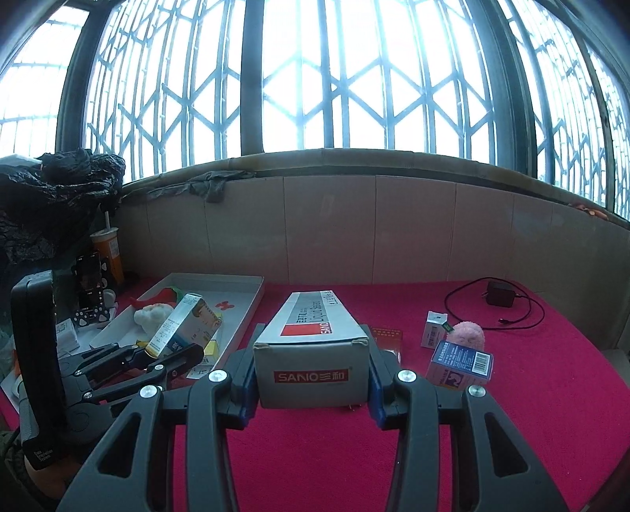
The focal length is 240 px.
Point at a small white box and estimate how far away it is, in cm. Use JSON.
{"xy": [311, 354], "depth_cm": 8.1}
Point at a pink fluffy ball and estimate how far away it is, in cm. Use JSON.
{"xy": [469, 334], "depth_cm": 26.4}
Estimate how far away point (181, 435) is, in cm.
20.4
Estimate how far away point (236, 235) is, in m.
0.556
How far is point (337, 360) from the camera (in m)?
0.081
